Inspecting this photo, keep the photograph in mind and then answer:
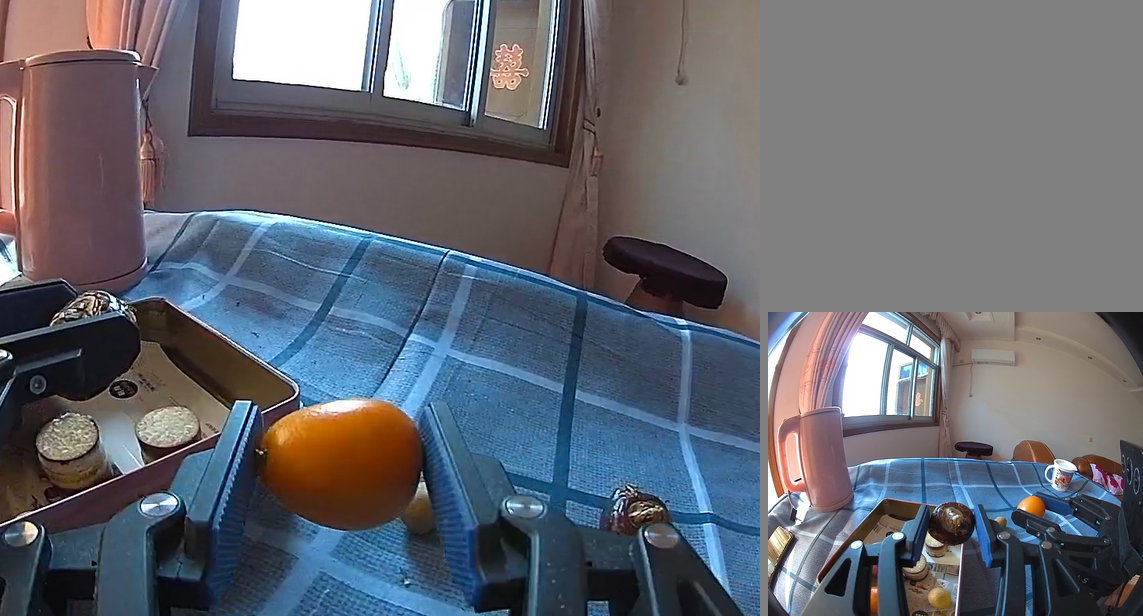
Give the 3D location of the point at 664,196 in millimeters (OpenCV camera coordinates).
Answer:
(1478, -552, 2091)

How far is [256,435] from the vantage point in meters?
0.11

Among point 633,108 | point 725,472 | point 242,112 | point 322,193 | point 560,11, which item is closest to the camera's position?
point 725,472

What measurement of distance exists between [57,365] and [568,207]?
244.4 cm

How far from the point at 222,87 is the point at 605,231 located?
209.2cm

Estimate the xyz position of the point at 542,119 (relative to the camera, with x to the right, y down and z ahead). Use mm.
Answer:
(809, -903, 2099)

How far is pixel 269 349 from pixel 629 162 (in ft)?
8.07

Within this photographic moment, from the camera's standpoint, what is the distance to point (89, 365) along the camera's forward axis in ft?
0.37

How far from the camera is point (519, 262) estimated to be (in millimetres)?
2239

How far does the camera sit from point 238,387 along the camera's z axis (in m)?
0.27

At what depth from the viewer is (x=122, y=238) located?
1.308 feet

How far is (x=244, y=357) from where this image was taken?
0.832 feet

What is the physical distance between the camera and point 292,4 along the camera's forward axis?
46.35 inches

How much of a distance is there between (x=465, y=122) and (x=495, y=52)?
0.41m

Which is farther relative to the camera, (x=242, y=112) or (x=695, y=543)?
(x=242, y=112)

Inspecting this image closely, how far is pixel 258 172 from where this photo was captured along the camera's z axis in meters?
1.24

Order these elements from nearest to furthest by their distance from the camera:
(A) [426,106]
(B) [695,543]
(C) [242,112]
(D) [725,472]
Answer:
(B) [695,543], (D) [725,472], (C) [242,112], (A) [426,106]

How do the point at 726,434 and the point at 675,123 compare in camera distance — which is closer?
the point at 726,434

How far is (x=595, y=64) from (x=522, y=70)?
390 millimetres

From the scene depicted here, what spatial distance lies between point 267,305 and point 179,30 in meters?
0.94

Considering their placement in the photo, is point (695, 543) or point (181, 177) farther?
point (181, 177)

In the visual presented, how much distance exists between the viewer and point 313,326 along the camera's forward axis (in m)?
0.38

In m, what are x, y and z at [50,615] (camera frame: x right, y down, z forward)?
(-0.052, 0.052, 0.052)
